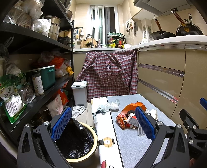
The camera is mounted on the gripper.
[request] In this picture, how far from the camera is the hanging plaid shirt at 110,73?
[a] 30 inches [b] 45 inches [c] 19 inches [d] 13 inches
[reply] [b] 45 inches
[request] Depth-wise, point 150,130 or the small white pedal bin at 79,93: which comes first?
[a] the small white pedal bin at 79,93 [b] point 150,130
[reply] [b] point 150,130
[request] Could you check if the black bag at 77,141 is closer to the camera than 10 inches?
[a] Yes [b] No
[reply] [b] No
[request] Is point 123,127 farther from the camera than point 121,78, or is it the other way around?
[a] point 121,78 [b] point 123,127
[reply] [a] point 121,78
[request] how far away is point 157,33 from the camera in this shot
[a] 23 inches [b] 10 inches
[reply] [a] 23 inches
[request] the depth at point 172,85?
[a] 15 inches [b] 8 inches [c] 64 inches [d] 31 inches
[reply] [a] 15 inches
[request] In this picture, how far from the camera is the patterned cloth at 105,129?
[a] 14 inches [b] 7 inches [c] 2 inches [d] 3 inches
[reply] [a] 14 inches
